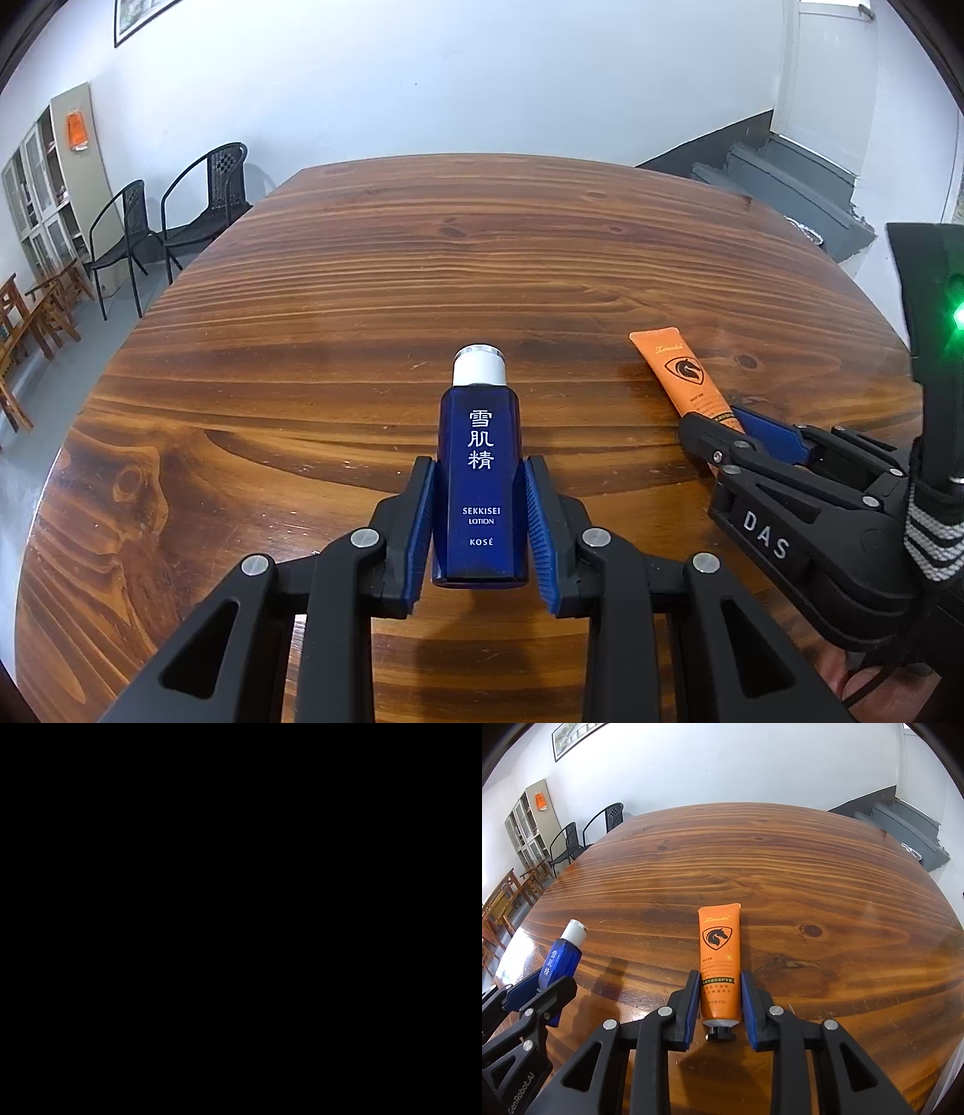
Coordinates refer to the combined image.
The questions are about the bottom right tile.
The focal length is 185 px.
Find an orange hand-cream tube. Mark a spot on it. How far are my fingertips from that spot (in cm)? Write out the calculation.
Where the fingertips would meet: at (720, 980), depth: about 12.9 cm
Orange hand-cream tube: at (720, 961), depth: about 11.9 cm
Forward = object depth - fingertip depth = 11.9 - 12.9 = -1.0 cm
Right of the fingertips: about 0.0 cm
Down from the fingertips: about -1.6 cm
Total distance = sqrt(forward^2 + right^2 + down^2) = sqrt((-1.0)^2 + 0.0^2 + (-1.6)^2) = 1.9 cm
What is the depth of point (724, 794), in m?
1.381
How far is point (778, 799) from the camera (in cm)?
131.6
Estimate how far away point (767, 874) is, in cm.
21.5
